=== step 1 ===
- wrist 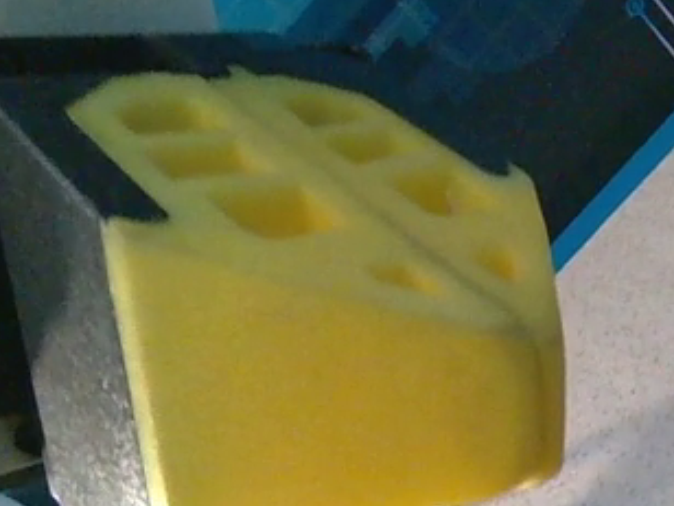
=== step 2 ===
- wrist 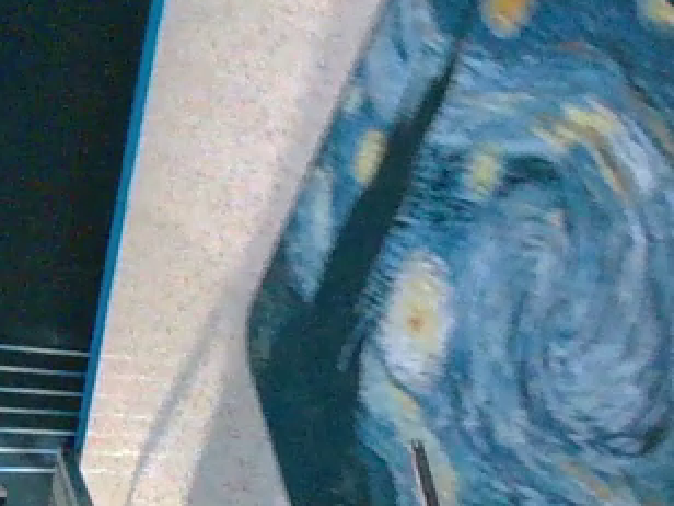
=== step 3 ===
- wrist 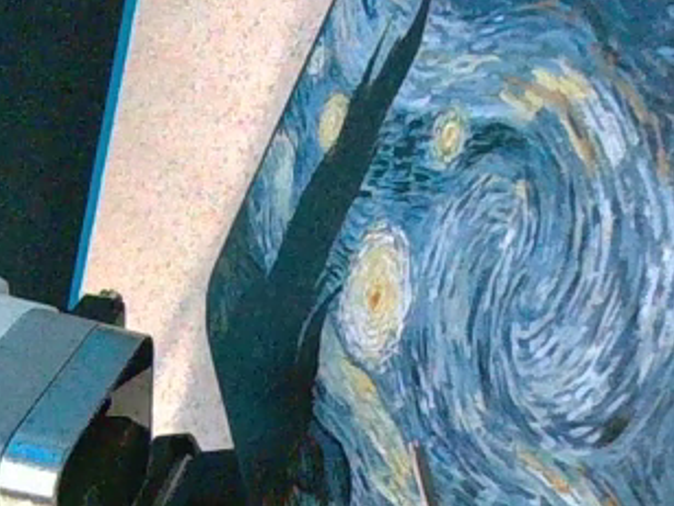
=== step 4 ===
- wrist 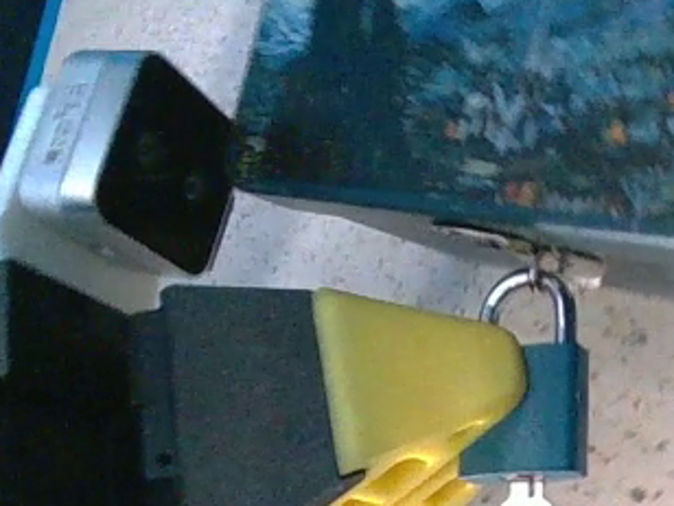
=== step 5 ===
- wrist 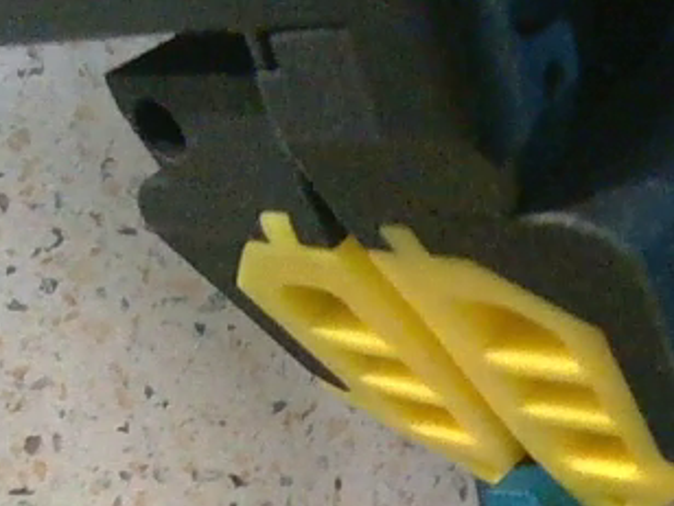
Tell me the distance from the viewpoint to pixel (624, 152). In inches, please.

That's 2.4 inches.

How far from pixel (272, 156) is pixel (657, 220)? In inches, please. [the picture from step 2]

Looks like 13.3 inches.

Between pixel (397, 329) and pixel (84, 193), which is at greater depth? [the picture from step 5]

Pixel (84, 193), I'd say.

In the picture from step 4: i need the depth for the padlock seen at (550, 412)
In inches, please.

Roughly 6.1 inches from the viewpoint.

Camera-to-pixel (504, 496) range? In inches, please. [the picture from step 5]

Estimated at 3.8 inches.

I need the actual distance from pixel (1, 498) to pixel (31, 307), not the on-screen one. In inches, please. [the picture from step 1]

Estimated: 16.1 inches.

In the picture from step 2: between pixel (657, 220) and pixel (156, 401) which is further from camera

The more distant is pixel (156, 401).

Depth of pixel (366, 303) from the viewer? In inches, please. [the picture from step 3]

The camera is 5.7 inches from pixel (366, 303).

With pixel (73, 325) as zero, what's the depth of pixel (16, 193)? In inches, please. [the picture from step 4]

About 1.3 inches further away.

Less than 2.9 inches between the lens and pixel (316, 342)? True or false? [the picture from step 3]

false

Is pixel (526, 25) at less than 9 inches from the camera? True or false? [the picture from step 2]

true

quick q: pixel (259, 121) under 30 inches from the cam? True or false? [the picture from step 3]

true

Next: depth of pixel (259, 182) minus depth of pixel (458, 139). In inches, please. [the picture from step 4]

Around 2.1 inches deeper.

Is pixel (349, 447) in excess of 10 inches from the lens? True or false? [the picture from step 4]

false

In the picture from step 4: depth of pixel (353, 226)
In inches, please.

Looks like 11.9 inches.

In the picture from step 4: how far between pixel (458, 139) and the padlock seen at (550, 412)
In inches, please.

Somewhere around 2.1 inches.

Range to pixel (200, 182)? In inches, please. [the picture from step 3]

18.5 inches from the camera.

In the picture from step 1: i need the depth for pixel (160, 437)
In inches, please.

I'd say 3.1 inches.

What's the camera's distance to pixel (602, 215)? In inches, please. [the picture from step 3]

Depth: 3.9 inches.

